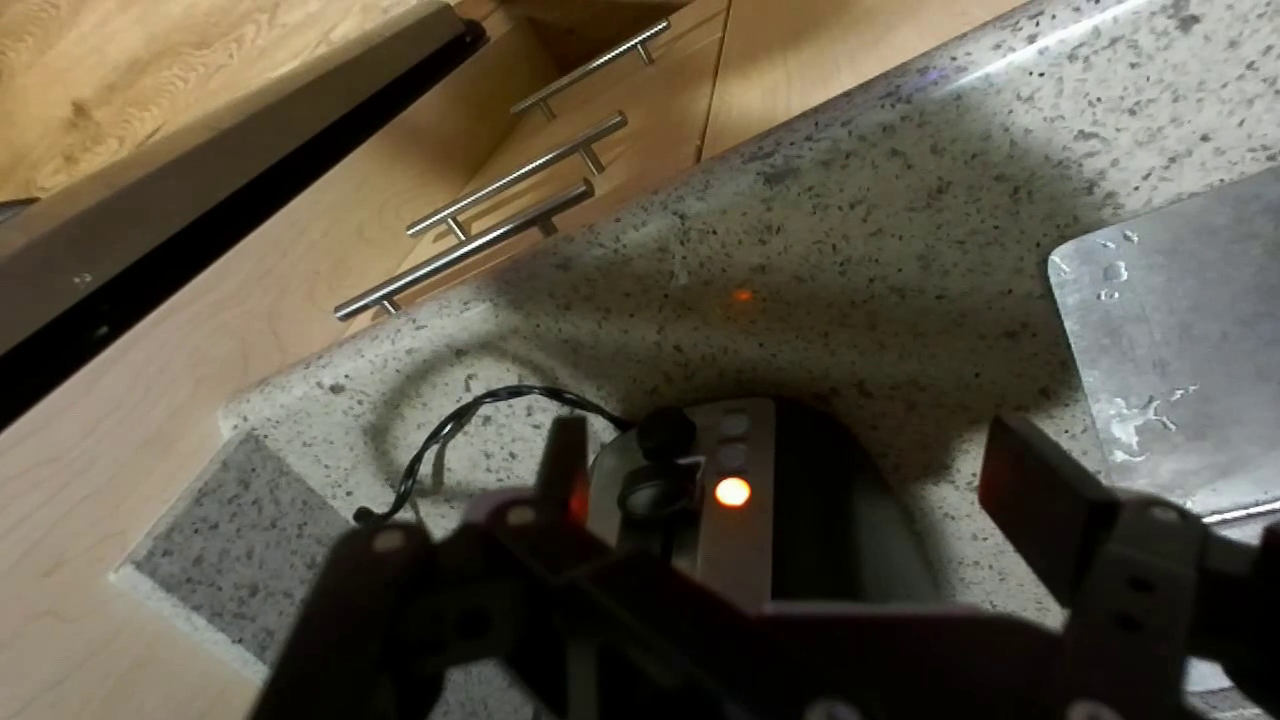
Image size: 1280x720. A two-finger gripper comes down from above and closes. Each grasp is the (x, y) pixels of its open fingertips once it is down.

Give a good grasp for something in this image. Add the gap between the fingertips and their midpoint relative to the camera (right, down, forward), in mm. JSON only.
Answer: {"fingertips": [[444, 383], [477, 419]], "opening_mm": 28, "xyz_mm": [-100, 22, 396]}

